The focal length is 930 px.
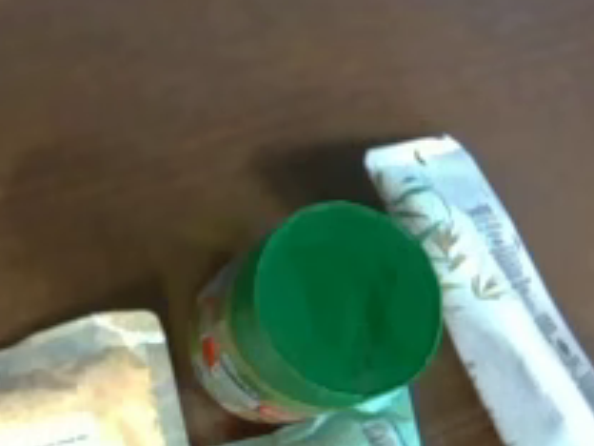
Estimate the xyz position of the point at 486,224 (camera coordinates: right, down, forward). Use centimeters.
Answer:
(7.3, 0.1, 39.9)

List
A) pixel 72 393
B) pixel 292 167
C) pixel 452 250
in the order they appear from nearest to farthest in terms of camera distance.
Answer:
pixel 72 393 → pixel 452 250 → pixel 292 167

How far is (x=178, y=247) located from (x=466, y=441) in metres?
0.144

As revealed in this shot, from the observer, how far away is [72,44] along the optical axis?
0.396 meters

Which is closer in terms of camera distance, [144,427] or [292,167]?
[144,427]

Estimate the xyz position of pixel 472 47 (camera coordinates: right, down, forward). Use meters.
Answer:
(0.079, -0.082, 0.471)

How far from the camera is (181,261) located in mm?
383

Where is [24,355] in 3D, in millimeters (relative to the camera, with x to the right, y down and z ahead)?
(-103, 50, 339)

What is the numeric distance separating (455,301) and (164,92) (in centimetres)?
14.8

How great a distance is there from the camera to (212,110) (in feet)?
1.347

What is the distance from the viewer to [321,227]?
12.43 inches

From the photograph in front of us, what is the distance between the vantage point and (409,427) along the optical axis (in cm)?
36.8

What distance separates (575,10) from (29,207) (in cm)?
29.1

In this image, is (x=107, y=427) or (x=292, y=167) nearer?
(x=107, y=427)

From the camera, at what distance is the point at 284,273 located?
306 millimetres

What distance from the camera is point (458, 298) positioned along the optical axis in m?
0.382

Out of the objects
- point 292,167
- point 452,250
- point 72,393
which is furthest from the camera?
point 292,167

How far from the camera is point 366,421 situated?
0.360 m

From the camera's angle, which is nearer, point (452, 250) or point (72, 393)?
point (72, 393)

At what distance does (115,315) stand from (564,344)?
172mm

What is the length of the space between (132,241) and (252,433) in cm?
9.1

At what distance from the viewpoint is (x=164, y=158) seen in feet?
1.295

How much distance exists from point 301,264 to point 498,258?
109 millimetres
